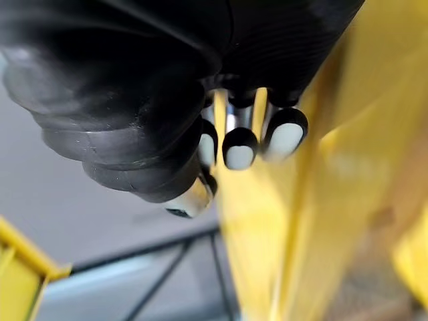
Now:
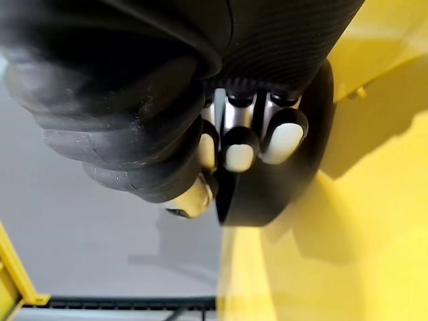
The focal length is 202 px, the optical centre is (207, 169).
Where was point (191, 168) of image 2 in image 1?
on the gripper
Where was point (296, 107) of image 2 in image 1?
on the gripper
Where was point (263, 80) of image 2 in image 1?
on the gripper
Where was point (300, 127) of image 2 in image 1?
on the gripper
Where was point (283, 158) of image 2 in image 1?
on the gripper
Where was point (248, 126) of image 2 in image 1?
moved
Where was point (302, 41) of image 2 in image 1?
on the gripper
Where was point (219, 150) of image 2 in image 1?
on the gripper
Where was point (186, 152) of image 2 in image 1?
on the gripper
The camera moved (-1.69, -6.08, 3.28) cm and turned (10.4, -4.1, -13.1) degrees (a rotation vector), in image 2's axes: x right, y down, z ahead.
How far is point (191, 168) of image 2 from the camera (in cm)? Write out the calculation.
Same point in image 1: it moves with the camera, so can't triangulate
Estimated depth ≈ 7.8 cm
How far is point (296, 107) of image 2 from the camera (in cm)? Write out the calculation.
Same point in image 1: it moves with the camera, so can't triangulate
Estimated depth ≈ 10.2 cm
